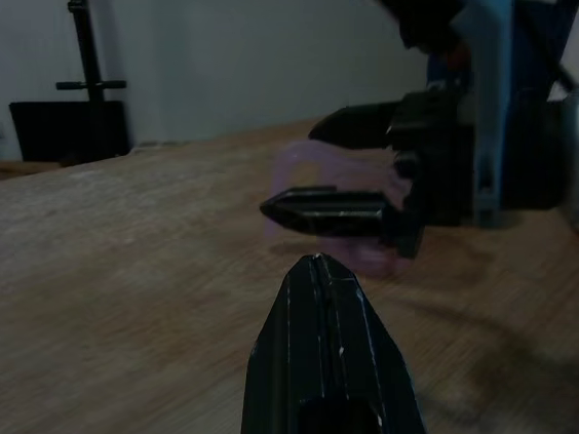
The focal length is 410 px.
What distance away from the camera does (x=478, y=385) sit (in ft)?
0.842

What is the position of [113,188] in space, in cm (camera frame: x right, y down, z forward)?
(-21.2, -3.4, 49.4)

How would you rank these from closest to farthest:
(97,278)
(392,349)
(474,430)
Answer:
1. (392,349)
2. (474,430)
3. (97,278)

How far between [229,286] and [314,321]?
263 mm

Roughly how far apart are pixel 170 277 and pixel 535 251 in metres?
0.342

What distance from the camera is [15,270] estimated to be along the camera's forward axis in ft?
1.119

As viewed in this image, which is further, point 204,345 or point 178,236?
point 178,236

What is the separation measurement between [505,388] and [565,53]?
0.612 metres

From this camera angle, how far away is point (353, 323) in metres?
0.077

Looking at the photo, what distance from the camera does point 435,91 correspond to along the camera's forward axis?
0.736 feet

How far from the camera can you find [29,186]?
49.1 centimetres

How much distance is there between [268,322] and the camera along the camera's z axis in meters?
0.087

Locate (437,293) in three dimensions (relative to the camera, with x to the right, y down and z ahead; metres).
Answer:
(0.121, 0.063, 0.336)

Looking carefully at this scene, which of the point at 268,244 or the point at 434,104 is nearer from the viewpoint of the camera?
the point at 434,104

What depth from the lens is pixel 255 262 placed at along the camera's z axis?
36.6 cm

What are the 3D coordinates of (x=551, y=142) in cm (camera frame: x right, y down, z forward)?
(11.4, -3.2, 17.9)

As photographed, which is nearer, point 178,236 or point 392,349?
point 392,349

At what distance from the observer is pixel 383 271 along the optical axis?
1.174 feet

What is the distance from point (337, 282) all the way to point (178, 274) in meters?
0.278

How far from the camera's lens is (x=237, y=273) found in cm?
34.9

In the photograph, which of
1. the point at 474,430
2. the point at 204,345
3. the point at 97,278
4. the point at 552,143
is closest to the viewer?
the point at 552,143

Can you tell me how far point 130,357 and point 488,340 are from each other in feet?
0.805

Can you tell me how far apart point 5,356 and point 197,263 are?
0.152 meters
